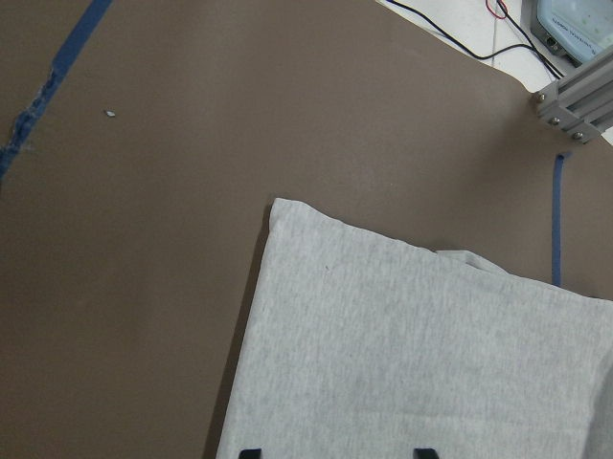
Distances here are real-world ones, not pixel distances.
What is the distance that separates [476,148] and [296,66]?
0.17 meters

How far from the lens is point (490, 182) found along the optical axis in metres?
0.38

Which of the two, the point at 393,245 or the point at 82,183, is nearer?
the point at 82,183

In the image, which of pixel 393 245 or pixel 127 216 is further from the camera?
pixel 393 245

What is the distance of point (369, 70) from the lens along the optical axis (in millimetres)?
362

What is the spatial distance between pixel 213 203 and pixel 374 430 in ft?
0.55

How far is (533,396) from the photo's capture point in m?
0.32

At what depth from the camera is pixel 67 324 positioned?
0.22 meters

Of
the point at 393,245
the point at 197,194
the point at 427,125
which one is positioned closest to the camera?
the point at 197,194

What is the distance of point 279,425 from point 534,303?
227mm

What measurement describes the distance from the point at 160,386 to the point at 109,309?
48 millimetres

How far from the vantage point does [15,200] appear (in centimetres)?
23.0

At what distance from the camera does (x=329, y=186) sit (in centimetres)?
31.2

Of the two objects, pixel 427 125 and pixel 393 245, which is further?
pixel 427 125

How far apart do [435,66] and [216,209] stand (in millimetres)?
249

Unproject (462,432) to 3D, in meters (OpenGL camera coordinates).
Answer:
(0.101, -0.131, -0.290)

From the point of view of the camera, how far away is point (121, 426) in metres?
0.22

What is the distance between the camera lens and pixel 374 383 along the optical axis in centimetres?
27.6

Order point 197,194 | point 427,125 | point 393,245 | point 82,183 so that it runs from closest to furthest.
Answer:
point 82,183, point 197,194, point 393,245, point 427,125

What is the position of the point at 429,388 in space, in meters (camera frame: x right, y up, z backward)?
(0.080, -0.102, -0.291)

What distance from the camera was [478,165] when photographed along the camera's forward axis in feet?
1.24

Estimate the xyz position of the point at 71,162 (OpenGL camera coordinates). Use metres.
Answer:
(-0.131, 0.039, -0.247)

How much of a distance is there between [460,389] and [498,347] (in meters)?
0.05
